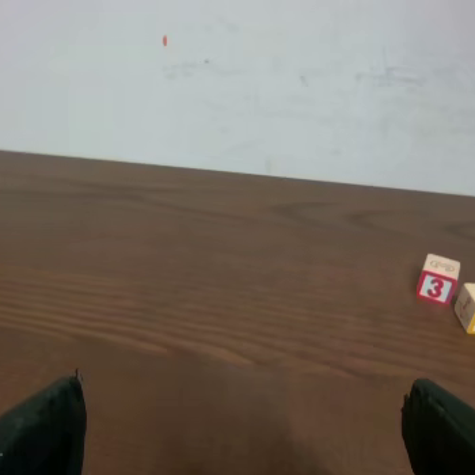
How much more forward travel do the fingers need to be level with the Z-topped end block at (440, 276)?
257 mm forward.
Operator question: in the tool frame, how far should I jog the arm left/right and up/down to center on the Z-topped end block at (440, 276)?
167 mm right, 118 mm down.
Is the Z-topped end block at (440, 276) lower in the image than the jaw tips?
No.
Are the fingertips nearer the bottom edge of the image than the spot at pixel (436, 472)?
No.
